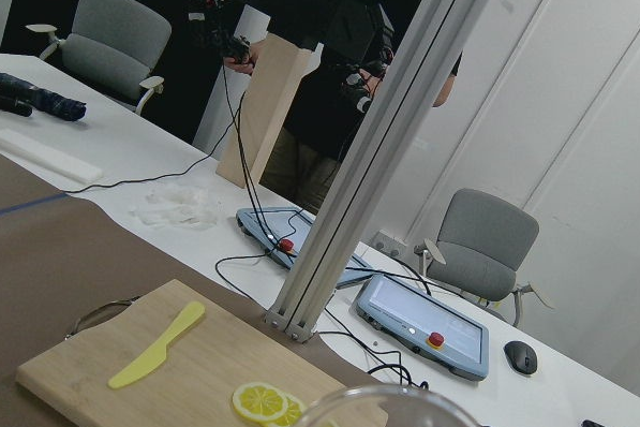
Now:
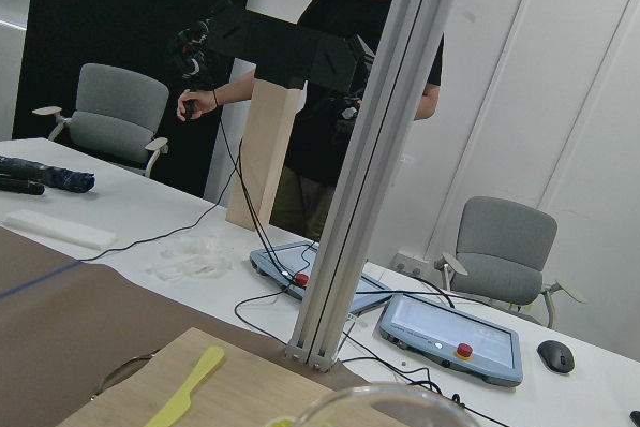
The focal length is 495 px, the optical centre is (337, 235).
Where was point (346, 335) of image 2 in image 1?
[324, 307]
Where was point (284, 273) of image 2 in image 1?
[270, 236]
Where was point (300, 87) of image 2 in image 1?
[312, 49]
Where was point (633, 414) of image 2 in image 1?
[584, 423]
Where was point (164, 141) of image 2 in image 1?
[160, 80]
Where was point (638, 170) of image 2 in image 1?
[626, 187]
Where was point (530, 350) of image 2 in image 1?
[497, 347]
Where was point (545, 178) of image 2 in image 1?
[535, 181]
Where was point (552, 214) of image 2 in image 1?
[536, 216]
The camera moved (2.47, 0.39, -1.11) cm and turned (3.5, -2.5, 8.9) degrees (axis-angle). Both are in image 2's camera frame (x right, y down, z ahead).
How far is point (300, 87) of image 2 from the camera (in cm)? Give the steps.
Match in image 1: (312, 49)
Lens distortion: small
Corrected for the turn = (312, 49) rotated by (-3.5, 2.5, -8.9) degrees = (308, 87)
Parallax in x = 308 - 300 = 8 px, too small to triangulate
Depth: about 128.6 cm
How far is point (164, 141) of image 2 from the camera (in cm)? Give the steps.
Match in image 1: (160, 80)
Lens distortion: small
Corrected for the turn = (160, 80) rotated by (-3.5, 2.5, -8.9) degrees = (168, 141)
Parallax in x = 168 - 164 = 4 px, too small to triangulate
Depth: about 243.6 cm
